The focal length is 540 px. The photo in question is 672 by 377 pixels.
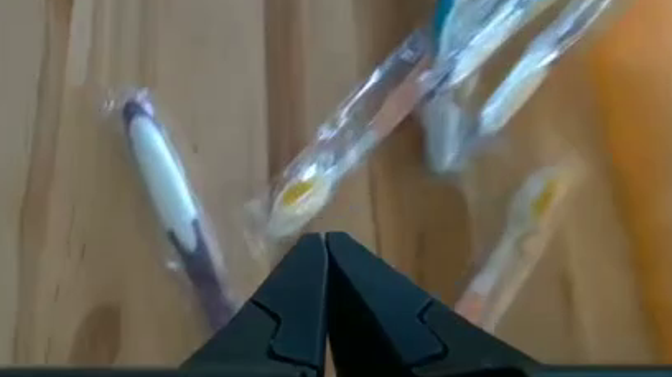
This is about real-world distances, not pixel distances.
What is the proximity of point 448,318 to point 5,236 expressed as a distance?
187 millimetres

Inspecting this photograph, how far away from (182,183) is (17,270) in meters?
0.070

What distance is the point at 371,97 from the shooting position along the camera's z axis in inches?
9.68

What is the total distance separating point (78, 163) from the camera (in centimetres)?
20.8

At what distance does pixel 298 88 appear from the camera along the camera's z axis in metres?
0.240

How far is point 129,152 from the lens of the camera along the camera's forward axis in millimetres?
214

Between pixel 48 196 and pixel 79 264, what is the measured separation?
0.030 m

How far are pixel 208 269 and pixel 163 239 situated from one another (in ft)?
0.073

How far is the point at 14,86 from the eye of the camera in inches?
8.27

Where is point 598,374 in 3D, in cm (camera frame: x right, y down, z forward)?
(1.7, 1.2, 3.8)

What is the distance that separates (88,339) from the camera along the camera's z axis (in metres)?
0.191

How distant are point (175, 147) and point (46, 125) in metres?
0.054

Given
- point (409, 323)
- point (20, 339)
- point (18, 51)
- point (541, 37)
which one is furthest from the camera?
point (541, 37)

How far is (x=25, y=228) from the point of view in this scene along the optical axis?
0.644 feet

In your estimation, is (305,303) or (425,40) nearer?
(305,303)

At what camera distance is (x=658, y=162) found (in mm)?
235

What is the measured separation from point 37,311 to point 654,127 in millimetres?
258

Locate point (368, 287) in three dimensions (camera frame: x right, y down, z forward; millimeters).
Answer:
(4, 14, 80)

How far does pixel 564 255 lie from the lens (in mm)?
245

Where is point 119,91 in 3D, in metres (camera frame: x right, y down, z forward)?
(-0.094, -0.042, 0.220)

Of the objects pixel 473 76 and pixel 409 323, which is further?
pixel 473 76

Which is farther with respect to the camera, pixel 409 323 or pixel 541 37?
pixel 541 37

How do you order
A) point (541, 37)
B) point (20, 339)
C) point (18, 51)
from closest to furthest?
point (20, 339) < point (18, 51) < point (541, 37)
